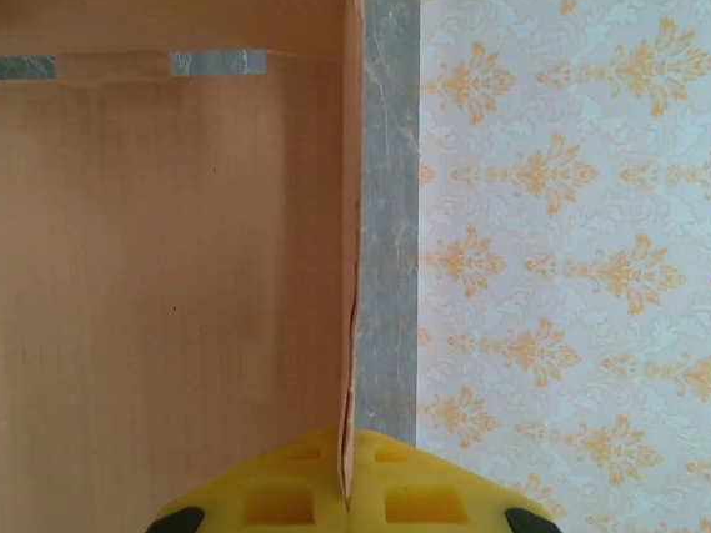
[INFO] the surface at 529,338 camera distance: 15.8 inches
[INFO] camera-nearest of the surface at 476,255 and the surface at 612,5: the surface at 612,5
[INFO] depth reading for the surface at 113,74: 4.3 inches
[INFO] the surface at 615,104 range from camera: 13.4 inches
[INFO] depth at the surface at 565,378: 15.6 inches
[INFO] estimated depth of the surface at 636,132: 13.4 inches
